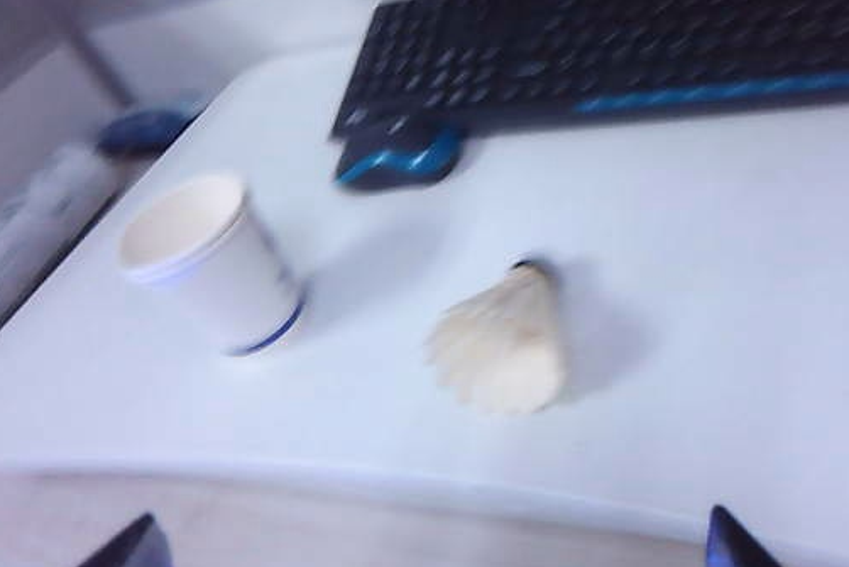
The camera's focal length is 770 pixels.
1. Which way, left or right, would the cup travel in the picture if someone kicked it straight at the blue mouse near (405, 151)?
right
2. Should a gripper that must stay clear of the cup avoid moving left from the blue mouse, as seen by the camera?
yes
